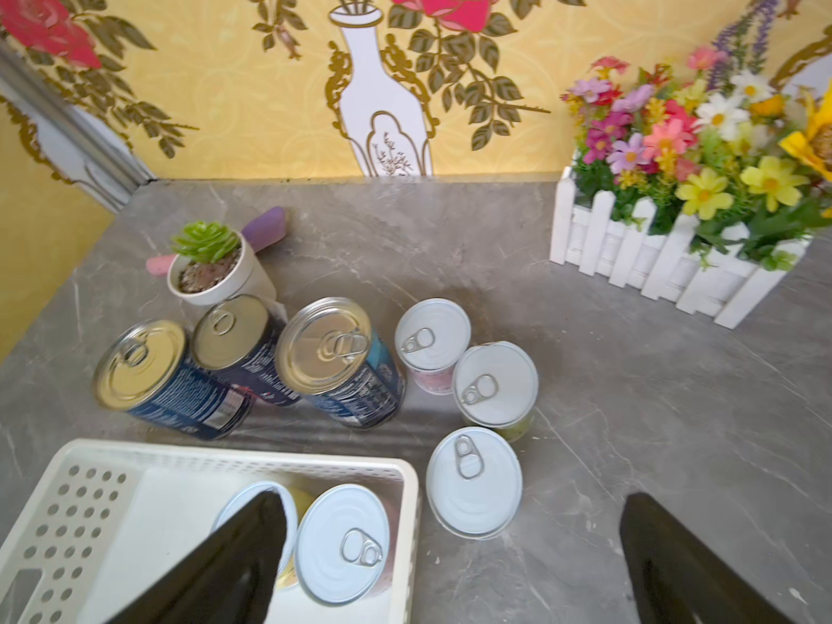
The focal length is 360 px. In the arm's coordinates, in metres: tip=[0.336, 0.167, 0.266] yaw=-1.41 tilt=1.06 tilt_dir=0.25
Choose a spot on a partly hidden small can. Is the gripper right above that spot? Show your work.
Partly hidden small can: at (433, 331)
Where the gripper would land: (493, 547)
Error right in the picture ~ -0.044 m
Error up in the picture ~ 0.168 m
Picture right, in the arm's axes = (cos(yaw), sin(yaw)) = (cos(-1.41), sin(-1.41)) = (0.160, -0.987)
Picture up, in the arm's axes = (-sin(yaw), cos(yaw)) = (0.987, 0.160)
Move = error right * picture right + error up * picture up = -0.044 * (0.160, -0.987) + 0.168 * (0.987, 0.160) = (0.159, 0.070) m
Goal = tip + move = (0.336, 0.167) + (0.159, 0.070) = (0.495, 0.237) m
Length of the move = sqrt(0.159**2 + 0.070**2) = 0.174 m
Lined up (within 0.02 m)? 0.174 >= 0.02, so no
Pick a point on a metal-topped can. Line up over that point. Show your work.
Metal-topped can: at (237, 331)
Where the gripper would land: (493, 547)
Error right in the picture ~ -0.219 m
Error up in the picture ~ 0.155 m
Picture right, in the arm's axes = (cos(yaw), sin(yaw)) = (cos(-1.41), sin(-1.41)) = (0.160, -0.987)
Picture up, in the arm's axes = (-sin(yaw), cos(yaw)) = (0.987, 0.160)
Move = error right * picture right + error up * picture up = -0.219 * (0.160, -0.987) + 0.155 * (0.987, 0.160) = (0.118, 0.241) m
Goal = tip + move = (0.336, 0.167) + (0.118, 0.241) = (0.454, 0.408) m
Length of the move = sqrt(0.118**2 + 0.241**2) = 0.268 m
Lined up before the move (within 0.02 m)? 0.268 >= 0.02, so no
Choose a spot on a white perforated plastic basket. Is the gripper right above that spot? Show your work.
White perforated plastic basket: at (123, 505)
Where the gripper would land: (493, 547)
Error right in the picture ~ -0.372 m
Error up in the picture ~ 0.034 m
Picture right, in the arm's axes = (cos(yaw), sin(yaw)) = (cos(-1.41), sin(-1.41)) = (0.160, -0.987)
Picture up, in the arm's axes = (-sin(yaw), cos(yaw)) = (0.987, 0.160)
Move = error right * picture right + error up * picture up = -0.372 * (0.160, -0.987) + 0.034 * (0.987, 0.160) = (-0.026, 0.373) m
Goal = tip + move = (0.336, 0.167) + (-0.026, 0.373) = (0.310, 0.540) m
Length of the move = sqrt((-0.026)**2 + 0.373**2) = 0.374 m
Lined up (within 0.02 m)? 0.374 >= 0.02, so no
